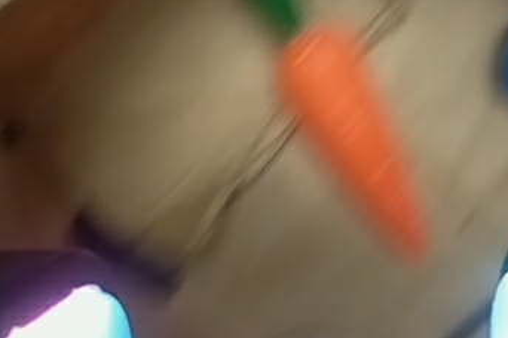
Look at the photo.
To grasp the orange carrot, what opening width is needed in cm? 2.6 cm.
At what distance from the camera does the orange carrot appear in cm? 16.1 cm.
